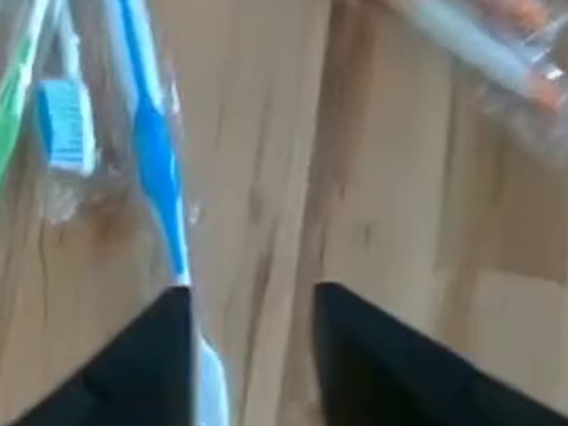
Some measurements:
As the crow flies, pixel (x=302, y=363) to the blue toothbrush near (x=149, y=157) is 8.1 cm.
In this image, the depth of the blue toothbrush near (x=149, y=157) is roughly 21.5 cm.
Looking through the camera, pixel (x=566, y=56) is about 24.4 cm away.
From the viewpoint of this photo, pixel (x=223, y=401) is 21.4 cm away.
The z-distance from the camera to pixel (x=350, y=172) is 23.0 cm.
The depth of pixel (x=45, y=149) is 21.0 cm.
